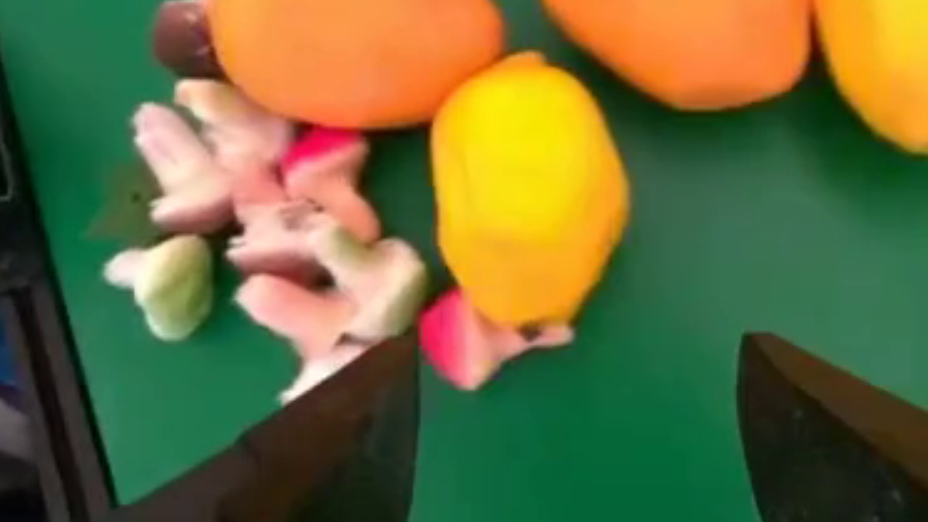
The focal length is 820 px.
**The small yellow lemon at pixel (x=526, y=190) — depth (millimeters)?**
194mm

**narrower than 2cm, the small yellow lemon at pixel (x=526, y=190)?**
No

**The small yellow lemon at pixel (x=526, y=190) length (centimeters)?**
7.0cm

